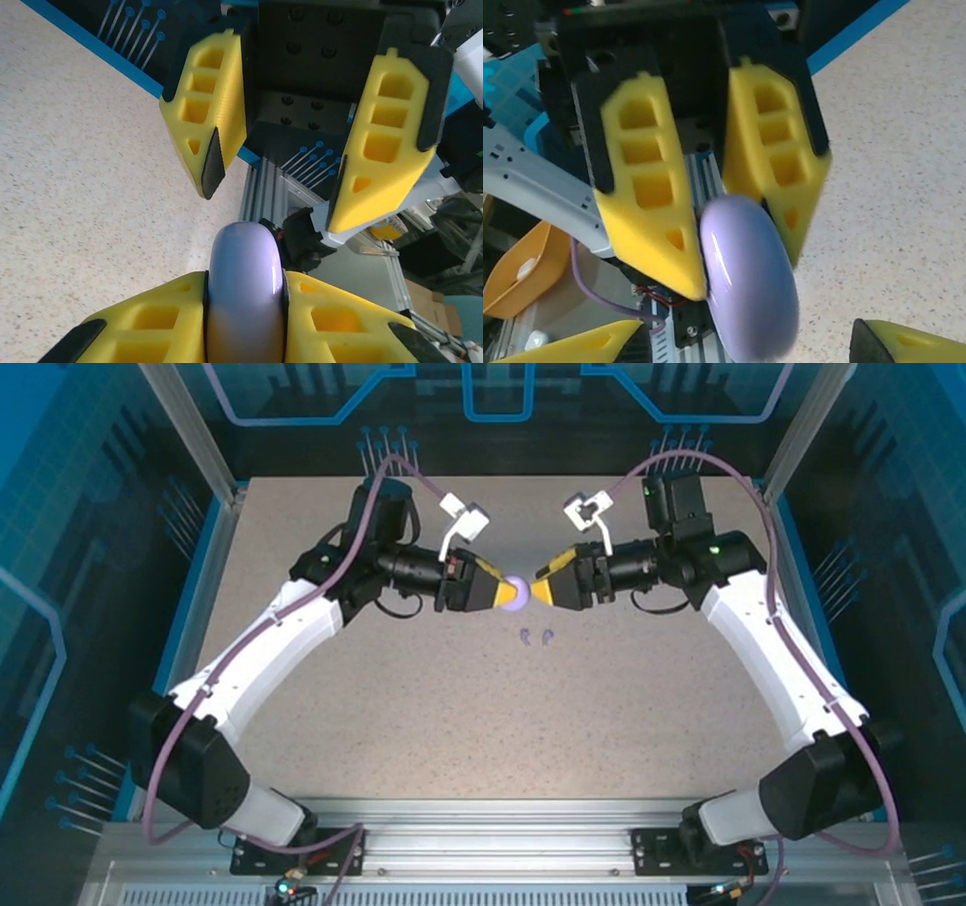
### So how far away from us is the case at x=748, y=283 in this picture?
About 10.0 cm.

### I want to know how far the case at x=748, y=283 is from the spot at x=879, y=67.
About 59.8 cm.

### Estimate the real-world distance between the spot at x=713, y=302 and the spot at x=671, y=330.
About 51.8 cm.

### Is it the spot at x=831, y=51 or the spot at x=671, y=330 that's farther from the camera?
The spot at x=831, y=51.

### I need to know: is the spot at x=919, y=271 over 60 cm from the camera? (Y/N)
N.

